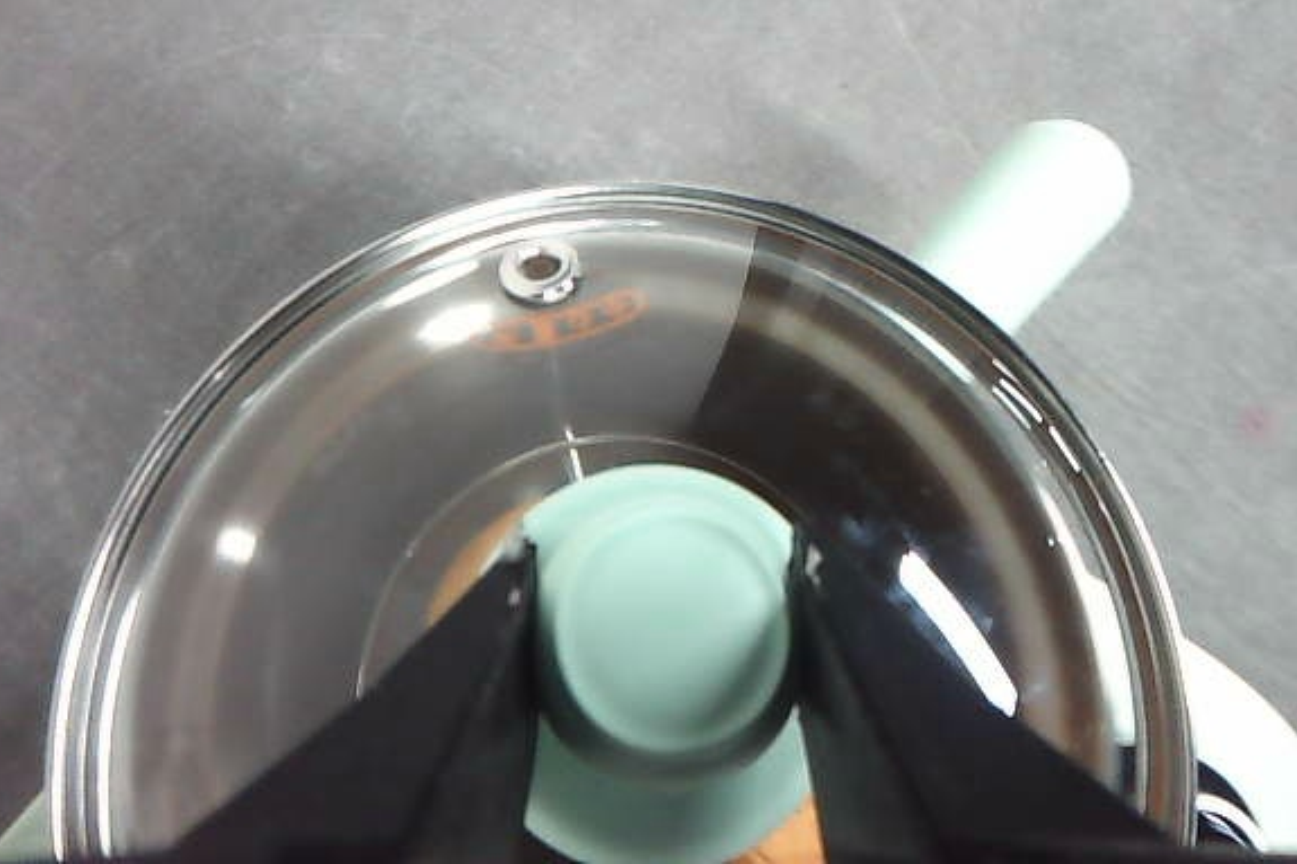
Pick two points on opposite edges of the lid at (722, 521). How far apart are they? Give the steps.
Actual size ≈ 15.6 cm
Edge pixels: (111, 521), (1137, 521)
Apparent size = 1137 - 111 = 1026 px
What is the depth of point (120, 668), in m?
0.143
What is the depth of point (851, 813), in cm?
9.5
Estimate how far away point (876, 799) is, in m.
0.085
